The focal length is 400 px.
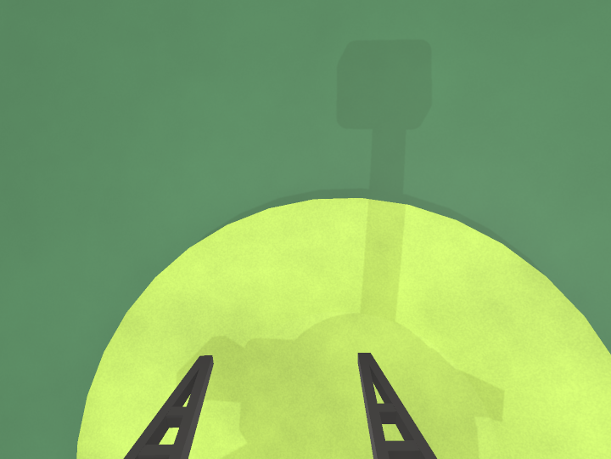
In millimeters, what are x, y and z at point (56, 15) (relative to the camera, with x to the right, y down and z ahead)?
(-132, -113, 213)

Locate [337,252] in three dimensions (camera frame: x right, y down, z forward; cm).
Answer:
(1.3, 0.9, 16.8)

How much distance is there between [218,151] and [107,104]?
0.214ft

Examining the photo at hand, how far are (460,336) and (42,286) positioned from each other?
0.196 metres

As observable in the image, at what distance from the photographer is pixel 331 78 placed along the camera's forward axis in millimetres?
189

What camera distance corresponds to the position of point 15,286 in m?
0.200

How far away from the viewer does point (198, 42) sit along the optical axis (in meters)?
0.201

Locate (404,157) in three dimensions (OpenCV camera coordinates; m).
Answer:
(0.045, -0.032, 0.181)

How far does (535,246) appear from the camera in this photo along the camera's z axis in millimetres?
170

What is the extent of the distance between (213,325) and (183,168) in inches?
3.00

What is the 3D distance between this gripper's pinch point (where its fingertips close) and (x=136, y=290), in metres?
0.081

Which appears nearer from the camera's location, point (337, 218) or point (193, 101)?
point (337, 218)

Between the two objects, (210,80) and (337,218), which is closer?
(337,218)

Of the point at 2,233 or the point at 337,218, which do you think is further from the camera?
the point at 2,233

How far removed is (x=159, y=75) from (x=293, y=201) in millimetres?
94

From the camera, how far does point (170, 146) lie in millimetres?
197

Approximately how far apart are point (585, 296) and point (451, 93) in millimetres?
103

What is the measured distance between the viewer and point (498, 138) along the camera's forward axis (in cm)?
17.6

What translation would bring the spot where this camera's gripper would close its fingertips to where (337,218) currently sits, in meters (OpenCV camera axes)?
(0.021, -0.057, 0.003)

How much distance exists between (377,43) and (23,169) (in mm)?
188

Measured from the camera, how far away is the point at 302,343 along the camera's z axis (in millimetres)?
174

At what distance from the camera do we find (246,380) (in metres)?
0.176

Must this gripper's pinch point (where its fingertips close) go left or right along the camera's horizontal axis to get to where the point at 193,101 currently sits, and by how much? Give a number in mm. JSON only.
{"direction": "left", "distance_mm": 47}

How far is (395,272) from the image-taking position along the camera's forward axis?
0.165 meters
